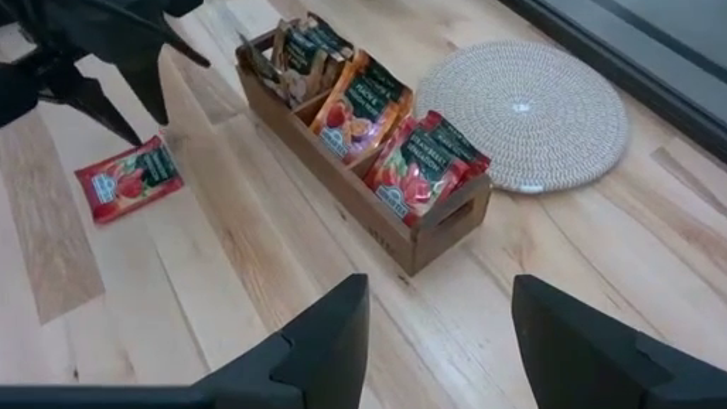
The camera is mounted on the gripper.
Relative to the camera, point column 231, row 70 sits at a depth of 491 millimetres.
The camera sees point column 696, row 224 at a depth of 350 millimetres.
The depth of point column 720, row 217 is 351 millimetres.
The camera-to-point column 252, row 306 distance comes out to 339 millimetres.
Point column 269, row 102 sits 401 millimetres from the camera.
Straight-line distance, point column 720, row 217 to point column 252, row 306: 378 millimetres.
